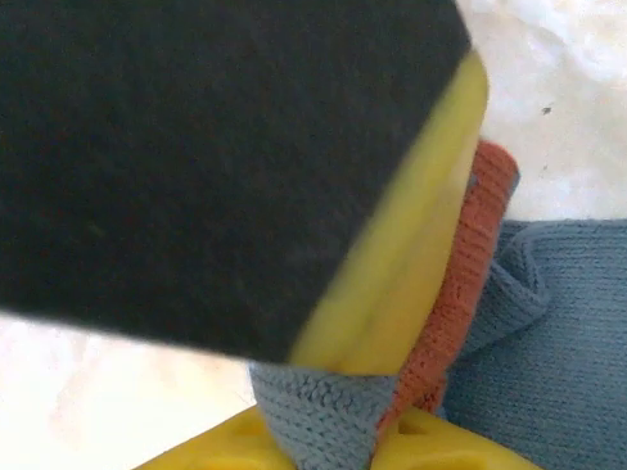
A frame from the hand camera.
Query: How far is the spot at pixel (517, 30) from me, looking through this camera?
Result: 0.134 m
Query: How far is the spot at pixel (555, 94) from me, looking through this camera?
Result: 0.122 m
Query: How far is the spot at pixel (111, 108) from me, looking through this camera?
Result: 0.029 m
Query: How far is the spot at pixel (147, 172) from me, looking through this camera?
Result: 0.030 m
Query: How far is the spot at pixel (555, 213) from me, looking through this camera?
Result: 0.111 m
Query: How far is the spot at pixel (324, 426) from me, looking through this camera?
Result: 0.065 m
